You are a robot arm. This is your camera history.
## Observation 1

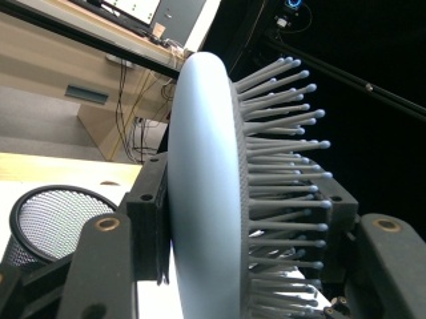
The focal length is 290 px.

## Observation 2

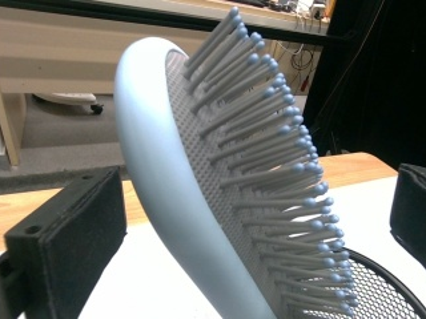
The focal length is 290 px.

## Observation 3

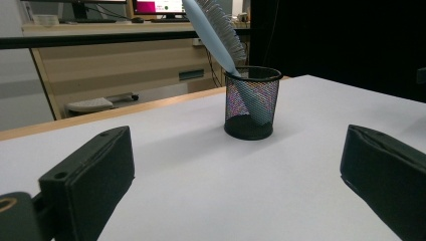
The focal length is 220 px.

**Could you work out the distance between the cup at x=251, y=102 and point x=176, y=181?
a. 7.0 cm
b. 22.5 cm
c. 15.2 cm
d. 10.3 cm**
c.

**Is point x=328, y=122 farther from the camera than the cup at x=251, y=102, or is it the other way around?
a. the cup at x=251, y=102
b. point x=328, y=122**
b.

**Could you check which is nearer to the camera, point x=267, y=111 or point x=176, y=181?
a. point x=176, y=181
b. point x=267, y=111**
a.

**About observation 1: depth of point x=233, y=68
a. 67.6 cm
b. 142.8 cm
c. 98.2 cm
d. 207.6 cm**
b.

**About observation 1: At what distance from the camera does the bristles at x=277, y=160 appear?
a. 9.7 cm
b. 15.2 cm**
a.

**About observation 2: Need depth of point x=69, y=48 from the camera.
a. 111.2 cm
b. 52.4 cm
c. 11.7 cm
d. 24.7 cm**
a.

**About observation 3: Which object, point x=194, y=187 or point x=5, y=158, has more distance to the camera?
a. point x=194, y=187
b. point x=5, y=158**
b.

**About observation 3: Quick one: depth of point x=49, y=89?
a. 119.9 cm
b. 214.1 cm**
a.

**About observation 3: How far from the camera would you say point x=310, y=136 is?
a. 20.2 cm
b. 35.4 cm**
b.

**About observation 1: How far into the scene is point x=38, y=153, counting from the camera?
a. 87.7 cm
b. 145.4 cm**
b.

